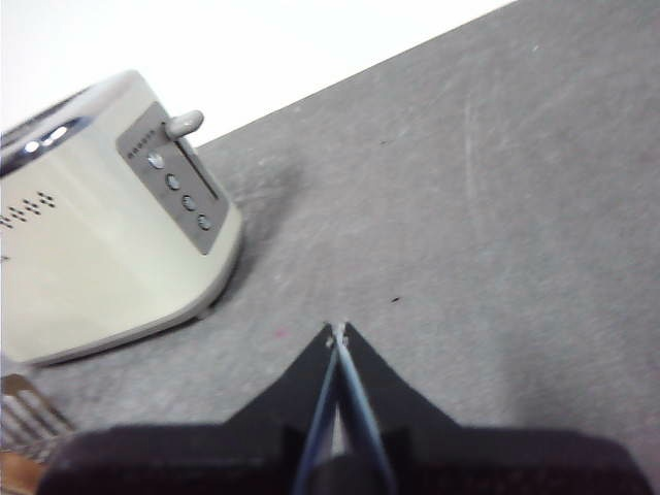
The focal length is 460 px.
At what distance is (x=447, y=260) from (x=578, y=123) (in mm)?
165

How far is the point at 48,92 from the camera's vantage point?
2.512 ft

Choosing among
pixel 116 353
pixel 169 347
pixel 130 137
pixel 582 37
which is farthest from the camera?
pixel 582 37

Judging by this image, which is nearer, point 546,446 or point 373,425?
point 546,446

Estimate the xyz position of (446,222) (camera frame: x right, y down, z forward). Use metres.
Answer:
(0.081, -0.018, 0.348)

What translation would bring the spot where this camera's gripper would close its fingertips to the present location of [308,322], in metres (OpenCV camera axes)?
(-0.022, 0.025, 0.209)

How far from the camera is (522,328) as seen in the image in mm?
250

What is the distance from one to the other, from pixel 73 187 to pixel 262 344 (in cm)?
16.6

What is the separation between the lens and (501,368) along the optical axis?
23.8cm

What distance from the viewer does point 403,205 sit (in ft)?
1.282

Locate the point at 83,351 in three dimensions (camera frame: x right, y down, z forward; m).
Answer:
(-0.223, 0.092, 0.409)

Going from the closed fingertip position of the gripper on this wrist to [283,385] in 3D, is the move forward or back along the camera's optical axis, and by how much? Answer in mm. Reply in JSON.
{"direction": "back", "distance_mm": 30}

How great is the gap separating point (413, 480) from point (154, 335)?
1.296 feet

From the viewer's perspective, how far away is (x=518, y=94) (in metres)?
0.447

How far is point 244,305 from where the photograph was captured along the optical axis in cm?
38.3

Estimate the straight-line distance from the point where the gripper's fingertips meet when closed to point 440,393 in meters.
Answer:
0.138

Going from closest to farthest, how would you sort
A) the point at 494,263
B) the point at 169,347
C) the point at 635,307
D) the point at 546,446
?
the point at 546,446, the point at 635,307, the point at 494,263, the point at 169,347

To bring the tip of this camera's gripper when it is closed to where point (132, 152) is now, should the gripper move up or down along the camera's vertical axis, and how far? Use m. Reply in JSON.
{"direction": "up", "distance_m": 0.098}

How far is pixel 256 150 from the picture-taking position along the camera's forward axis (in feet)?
2.192

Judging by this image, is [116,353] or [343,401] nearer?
[343,401]

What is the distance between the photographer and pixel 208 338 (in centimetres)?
36.9

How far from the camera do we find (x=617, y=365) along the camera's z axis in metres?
0.213

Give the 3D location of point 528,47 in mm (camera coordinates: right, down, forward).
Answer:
(210, -219, 515)

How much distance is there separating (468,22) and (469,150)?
1.210 feet

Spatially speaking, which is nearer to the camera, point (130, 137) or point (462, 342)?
point (462, 342)

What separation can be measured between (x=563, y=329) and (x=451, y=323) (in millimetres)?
60

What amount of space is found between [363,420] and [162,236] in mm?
300
